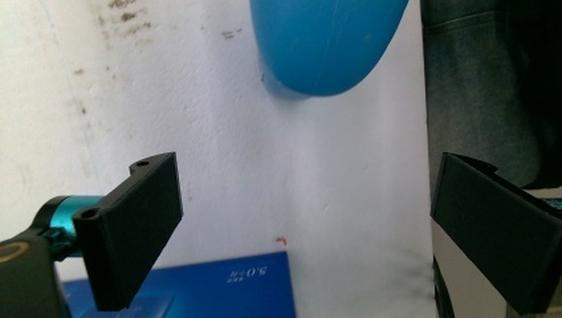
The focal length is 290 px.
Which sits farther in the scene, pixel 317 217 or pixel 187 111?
pixel 317 217

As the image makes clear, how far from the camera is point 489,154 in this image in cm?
32.6

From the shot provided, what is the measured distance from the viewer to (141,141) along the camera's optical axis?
24.9 cm

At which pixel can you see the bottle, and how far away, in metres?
(329, 41), 0.090 metres

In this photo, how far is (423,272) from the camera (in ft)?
0.94

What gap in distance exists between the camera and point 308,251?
27.5 centimetres

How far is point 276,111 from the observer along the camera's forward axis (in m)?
0.25

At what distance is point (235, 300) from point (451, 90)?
326 millimetres

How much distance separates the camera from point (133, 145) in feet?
0.82

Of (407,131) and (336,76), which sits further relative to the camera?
(407,131)

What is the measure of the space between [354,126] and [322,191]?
0.215 feet

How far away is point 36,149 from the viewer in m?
0.25

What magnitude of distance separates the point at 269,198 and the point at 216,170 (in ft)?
0.18

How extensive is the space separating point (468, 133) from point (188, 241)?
0.33 m

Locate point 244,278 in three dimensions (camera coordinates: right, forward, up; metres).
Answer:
(-0.030, 0.236, -0.099)

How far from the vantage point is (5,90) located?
0.24m

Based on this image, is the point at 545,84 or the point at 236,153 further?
the point at 545,84

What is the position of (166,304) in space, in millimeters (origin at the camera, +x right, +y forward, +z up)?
(-89, 221, -112)
